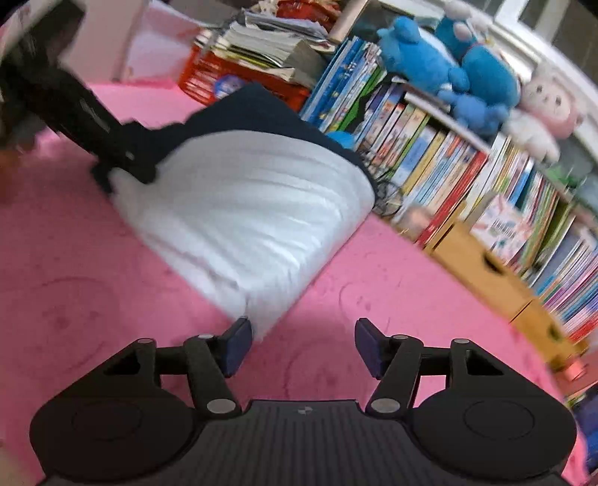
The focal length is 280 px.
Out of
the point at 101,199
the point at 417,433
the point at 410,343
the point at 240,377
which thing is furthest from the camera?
the point at 101,199

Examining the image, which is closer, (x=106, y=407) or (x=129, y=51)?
(x=106, y=407)

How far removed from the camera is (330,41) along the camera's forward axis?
1.377 ft

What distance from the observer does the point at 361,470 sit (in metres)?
0.038

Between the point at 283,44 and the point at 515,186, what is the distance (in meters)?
0.521

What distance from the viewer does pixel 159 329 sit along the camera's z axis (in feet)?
0.437

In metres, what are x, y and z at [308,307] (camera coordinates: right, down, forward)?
(0.003, 0.037, 0.213)

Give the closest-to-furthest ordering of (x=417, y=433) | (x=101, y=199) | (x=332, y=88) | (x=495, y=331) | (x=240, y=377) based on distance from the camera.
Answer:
(x=417, y=433)
(x=240, y=377)
(x=101, y=199)
(x=495, y=331)
(x=332, y=88)

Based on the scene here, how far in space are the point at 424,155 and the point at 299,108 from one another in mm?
258

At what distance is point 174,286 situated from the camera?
6.34 inches

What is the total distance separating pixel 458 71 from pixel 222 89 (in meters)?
0.493

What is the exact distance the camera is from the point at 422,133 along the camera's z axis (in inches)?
18.35

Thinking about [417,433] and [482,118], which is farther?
[482,118]

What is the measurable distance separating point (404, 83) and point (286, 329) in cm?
48.2

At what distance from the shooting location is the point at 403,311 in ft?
0.924

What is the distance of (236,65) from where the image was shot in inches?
18.71

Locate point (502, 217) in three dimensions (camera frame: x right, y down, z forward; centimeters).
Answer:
(36.1, -7.5, 41.6)

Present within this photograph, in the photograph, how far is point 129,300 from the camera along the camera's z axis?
0.443 feet

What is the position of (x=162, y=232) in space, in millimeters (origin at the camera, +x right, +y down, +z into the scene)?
(-98, -18, 175)

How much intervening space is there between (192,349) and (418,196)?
0.518 metres

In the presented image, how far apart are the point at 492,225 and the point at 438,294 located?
0.644 ft

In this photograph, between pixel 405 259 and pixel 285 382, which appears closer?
pixel 285 382

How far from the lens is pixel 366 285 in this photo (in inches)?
11.19
